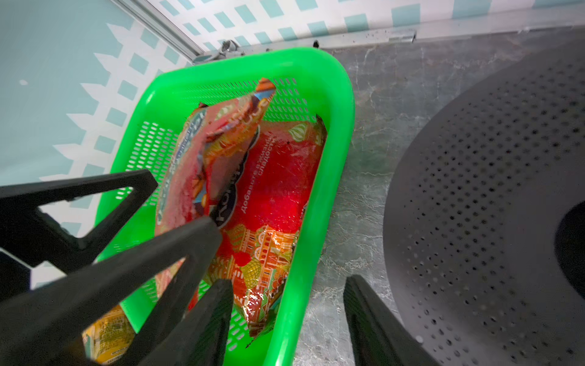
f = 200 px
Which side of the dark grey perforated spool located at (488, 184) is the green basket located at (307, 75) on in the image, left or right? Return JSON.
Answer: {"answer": "left"}
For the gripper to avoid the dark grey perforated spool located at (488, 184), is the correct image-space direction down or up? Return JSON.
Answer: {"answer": "down"}
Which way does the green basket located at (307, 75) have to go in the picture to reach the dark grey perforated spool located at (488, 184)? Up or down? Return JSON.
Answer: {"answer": "down"}
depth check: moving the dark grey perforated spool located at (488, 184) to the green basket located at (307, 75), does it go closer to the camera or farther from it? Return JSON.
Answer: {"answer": "farther"}
